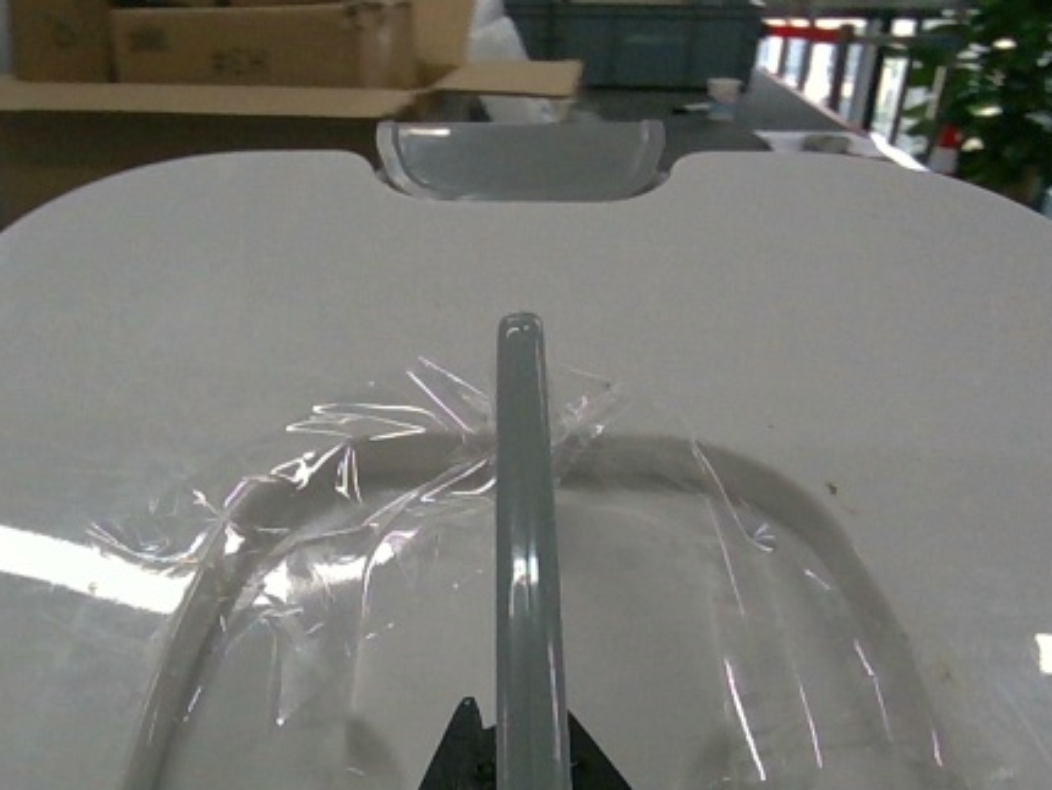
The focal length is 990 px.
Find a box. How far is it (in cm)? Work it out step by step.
Pixel: (331, 45)
Opposite edges: (113, 45), (412, 45)
Size in the image = 412 - 113 = 299 px
Physical size: about 30.2 cm
Distance from the camera = focal length * physical size / size in the image = 990 * 30.2 / 299 = 100.0 cm
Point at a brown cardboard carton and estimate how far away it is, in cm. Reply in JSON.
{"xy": [57, 25], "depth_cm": 99.6}
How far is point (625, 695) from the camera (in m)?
0.125
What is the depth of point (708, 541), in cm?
14.2
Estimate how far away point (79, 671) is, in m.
0.128
